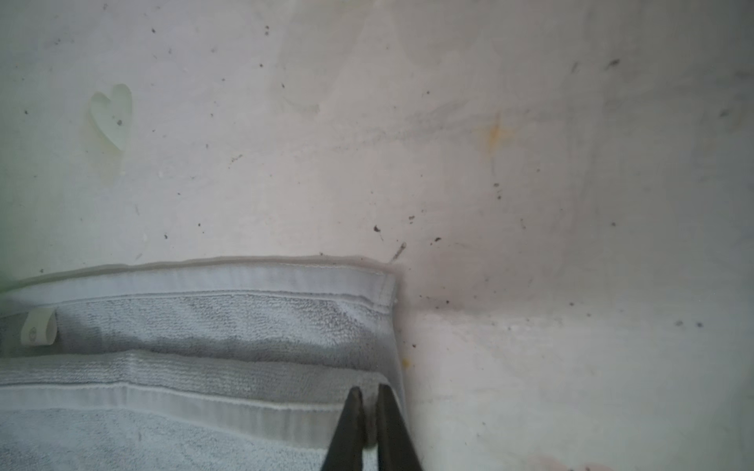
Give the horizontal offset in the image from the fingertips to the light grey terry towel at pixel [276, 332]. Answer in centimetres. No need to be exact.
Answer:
Looks like 5 cm to the left.
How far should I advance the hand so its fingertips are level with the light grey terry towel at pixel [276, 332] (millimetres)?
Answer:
Roughly 42 mm ahead of the tips.
